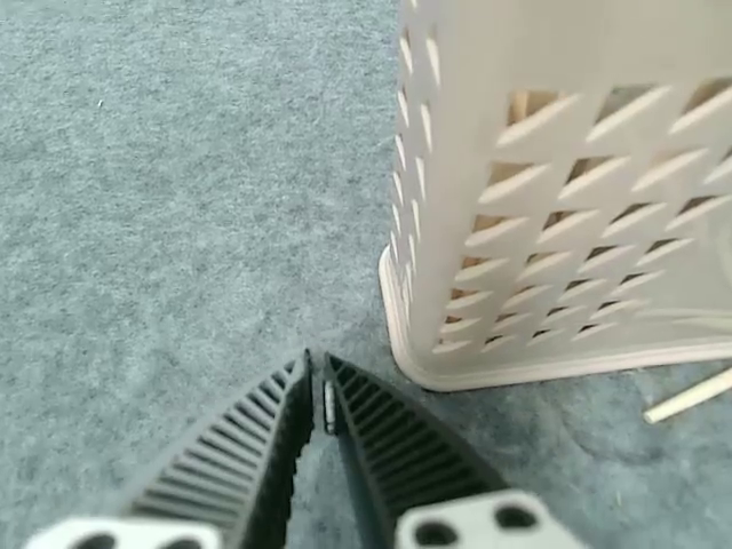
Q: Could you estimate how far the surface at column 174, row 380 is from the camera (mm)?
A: About 177 millimetres.
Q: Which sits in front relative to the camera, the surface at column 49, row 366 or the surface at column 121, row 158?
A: The closer one is the surface at column 49, row 366.
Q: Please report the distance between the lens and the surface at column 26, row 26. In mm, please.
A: I'd estimate 274 millimetres.
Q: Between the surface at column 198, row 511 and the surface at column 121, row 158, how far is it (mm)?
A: I get 192 millimetres.
